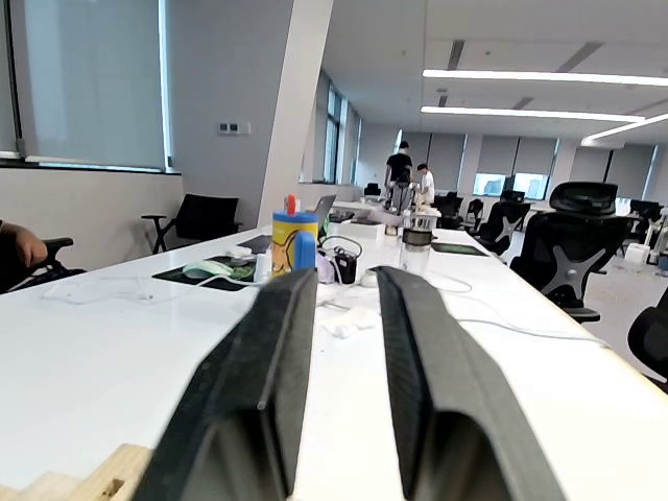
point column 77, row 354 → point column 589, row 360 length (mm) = 811
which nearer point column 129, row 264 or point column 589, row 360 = point column 589, row 360
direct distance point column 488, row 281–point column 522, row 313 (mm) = 276
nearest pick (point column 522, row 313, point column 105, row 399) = point column 105, row 399
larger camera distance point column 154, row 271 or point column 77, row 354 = point column 154, row 271
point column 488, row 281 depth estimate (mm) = 1014
